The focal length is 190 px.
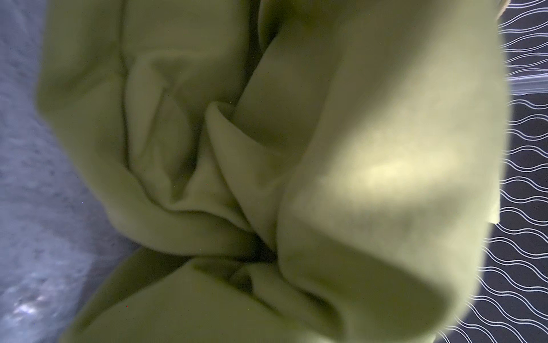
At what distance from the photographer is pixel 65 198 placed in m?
0.070

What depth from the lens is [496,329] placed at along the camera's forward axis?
54.1cm

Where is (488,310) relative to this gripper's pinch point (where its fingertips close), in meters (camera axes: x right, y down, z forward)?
(0.636, 0.354, 0.463)

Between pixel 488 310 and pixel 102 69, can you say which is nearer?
pixel 102 69

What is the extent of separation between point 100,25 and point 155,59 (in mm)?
18

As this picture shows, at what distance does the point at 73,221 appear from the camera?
0.236 feet

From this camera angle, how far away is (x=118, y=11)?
0.217ft

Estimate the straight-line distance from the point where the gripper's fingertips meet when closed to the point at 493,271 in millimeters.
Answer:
853

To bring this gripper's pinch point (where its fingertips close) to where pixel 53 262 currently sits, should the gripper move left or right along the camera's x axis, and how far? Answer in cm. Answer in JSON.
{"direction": "left", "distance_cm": 7.9}

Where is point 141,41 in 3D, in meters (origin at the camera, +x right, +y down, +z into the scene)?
(-0.047, -0.041, 0.070)

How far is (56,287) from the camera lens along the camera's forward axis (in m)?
0.072

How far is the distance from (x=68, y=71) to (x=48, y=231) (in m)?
0.053

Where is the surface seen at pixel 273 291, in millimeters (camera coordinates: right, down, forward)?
(1, 41, 65)

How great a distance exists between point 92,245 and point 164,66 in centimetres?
7.2

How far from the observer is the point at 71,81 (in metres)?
0.064

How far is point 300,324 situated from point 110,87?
0.102 metres

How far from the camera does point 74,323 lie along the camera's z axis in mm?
69

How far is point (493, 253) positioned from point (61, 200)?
935mm

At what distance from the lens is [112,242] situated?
0.263 ft

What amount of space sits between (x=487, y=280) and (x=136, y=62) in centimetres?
93.3

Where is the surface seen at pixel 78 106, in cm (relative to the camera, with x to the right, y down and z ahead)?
(-6.6, -1.8, 6.5)

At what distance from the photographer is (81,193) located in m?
0.072

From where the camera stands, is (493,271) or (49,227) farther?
(493,271)

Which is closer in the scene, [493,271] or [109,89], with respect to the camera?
[109,89]

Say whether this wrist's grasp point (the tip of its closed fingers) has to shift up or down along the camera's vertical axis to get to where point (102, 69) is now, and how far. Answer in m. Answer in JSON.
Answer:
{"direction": "up", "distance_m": 0.082}
